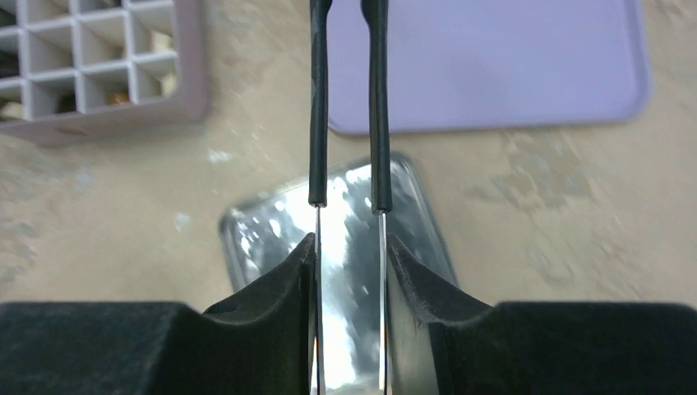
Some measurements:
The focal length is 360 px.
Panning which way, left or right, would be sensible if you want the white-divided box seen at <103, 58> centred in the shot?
Left.
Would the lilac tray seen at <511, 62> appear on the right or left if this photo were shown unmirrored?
Right.
